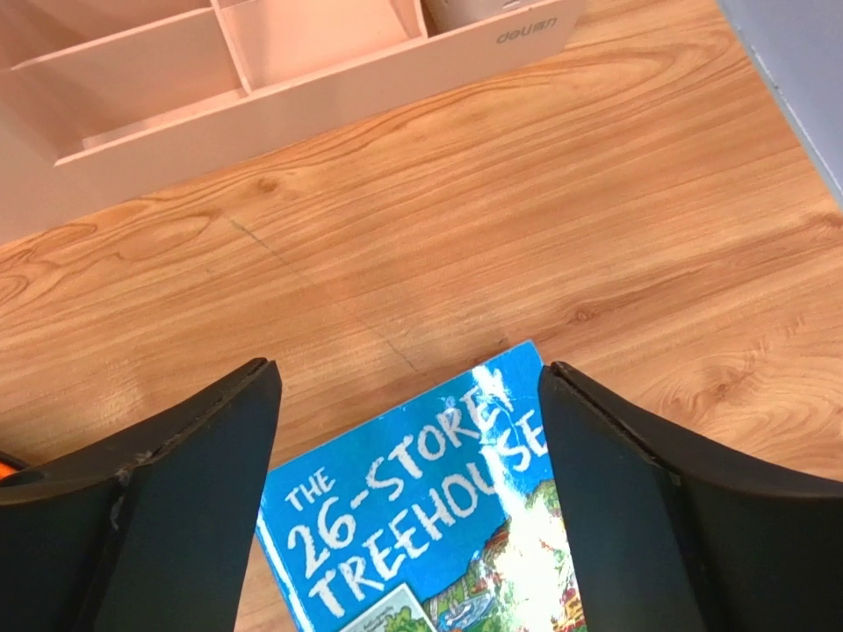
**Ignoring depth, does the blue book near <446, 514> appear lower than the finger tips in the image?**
yes

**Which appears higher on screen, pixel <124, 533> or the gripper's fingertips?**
the gripper's fingertips

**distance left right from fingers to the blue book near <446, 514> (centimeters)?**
1.5 centimetres to the right

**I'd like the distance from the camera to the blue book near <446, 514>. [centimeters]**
roughly 21.3 centimetres

